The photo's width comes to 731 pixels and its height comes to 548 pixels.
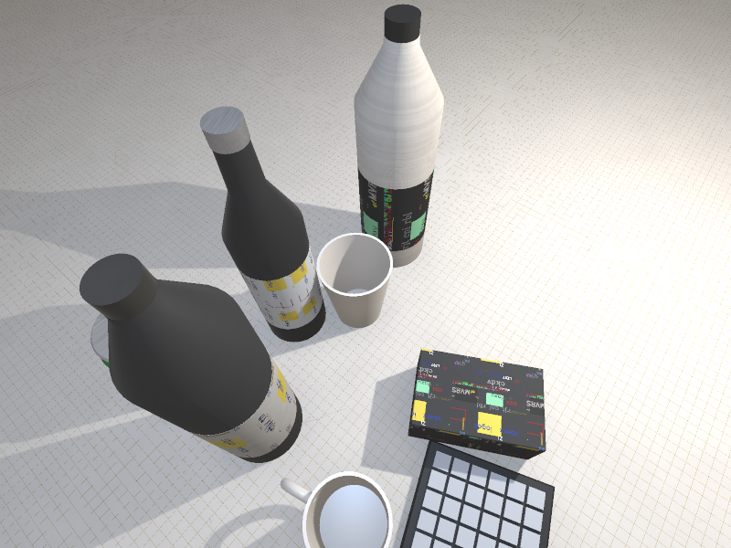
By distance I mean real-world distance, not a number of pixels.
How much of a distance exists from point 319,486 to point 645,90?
0.882 meters

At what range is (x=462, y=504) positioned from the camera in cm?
40.0

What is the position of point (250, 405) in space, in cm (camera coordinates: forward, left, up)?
(30.1, 8.6, -9.8)

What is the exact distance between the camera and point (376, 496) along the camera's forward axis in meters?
0.414

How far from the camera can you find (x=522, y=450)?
0.401 metres

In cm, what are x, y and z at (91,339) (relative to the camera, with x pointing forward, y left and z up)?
(39.2, 26.6, -6.3)

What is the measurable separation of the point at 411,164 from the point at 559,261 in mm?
289

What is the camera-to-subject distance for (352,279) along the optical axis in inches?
20.79

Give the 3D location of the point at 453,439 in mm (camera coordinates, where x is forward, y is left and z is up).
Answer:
(419, -91, -172)

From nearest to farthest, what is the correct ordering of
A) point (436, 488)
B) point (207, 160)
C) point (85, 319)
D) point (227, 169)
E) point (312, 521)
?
point (227, 169), point (312, 521), point (436, 488), point (85, 319), point (207, 160)

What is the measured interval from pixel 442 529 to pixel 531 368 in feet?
0.593

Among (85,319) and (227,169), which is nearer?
(227,169)

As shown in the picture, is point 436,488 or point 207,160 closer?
point 436,488

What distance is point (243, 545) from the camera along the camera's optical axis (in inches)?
15.69

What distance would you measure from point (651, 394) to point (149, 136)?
86.3 centimetres

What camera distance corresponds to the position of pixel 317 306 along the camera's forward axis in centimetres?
47.8

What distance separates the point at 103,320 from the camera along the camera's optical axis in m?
0.403

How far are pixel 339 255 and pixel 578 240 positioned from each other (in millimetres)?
354

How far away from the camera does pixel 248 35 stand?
914 mm

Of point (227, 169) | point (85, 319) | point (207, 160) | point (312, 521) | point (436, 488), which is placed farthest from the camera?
point (207, 160)

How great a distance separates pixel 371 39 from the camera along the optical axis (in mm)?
888

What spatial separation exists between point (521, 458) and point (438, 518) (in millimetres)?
110
